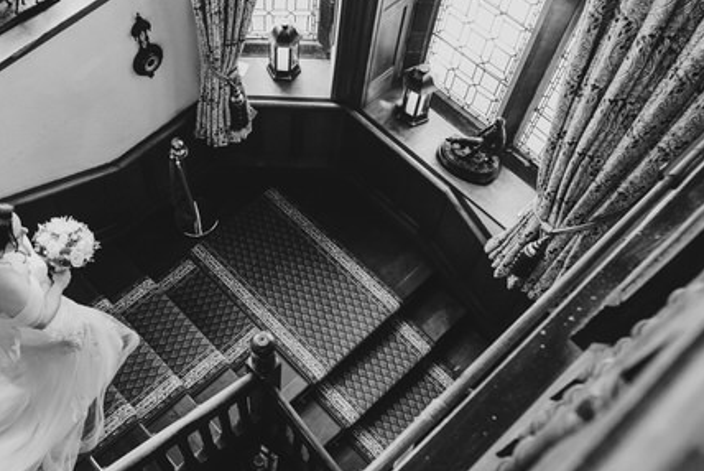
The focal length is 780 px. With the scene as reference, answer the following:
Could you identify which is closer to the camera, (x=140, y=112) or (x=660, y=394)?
(x=660, y=394)

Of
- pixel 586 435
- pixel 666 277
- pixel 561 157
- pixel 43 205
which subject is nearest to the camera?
pixel 586 435

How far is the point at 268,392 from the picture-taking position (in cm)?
307

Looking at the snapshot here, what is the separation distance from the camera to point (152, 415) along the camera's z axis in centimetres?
361

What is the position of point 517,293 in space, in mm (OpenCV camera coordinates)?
(787, 294, 4121)

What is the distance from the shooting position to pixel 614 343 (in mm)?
1694

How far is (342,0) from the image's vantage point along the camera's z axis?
3854mm

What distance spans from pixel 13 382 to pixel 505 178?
264cm

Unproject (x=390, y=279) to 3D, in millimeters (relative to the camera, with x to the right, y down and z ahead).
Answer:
(195, 252, 4598)

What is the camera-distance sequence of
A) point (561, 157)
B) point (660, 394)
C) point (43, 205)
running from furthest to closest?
1. point (43, 205)
2. point (561, 157)
3. point (660, 394)

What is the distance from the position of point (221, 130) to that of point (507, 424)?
2842 mm

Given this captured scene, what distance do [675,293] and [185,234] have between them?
351cm

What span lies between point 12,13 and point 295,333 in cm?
219

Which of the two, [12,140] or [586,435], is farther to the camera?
[12,140]

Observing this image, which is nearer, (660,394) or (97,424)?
(660,394)

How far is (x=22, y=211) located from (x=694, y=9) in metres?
2.94

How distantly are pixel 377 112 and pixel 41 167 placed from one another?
1.83 meters

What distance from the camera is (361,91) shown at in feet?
14.0

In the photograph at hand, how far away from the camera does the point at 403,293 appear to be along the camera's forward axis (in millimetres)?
4563

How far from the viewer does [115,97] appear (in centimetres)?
386

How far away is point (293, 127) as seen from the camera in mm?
4564

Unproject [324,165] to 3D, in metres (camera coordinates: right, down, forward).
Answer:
(-0.19, -0.42, 4.81)

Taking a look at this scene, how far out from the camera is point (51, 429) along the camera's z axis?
3130 millimetres
